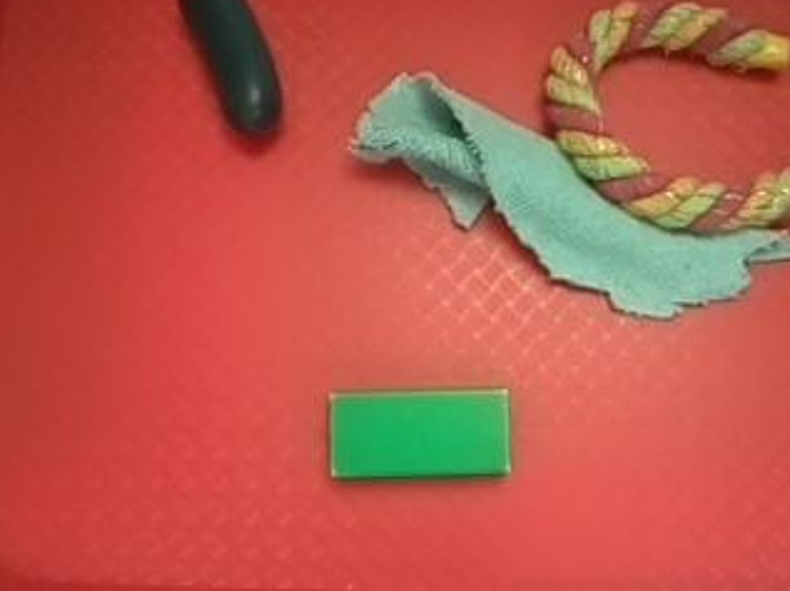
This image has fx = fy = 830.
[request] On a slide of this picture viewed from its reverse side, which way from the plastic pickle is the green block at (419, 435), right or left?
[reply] left
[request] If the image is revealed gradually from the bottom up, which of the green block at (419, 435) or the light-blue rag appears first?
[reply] the green block
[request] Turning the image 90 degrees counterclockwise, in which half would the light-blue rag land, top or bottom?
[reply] top
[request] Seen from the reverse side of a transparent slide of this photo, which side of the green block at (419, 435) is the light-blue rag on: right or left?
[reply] left
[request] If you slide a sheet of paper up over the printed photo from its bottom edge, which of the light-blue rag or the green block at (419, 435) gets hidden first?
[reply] the green block
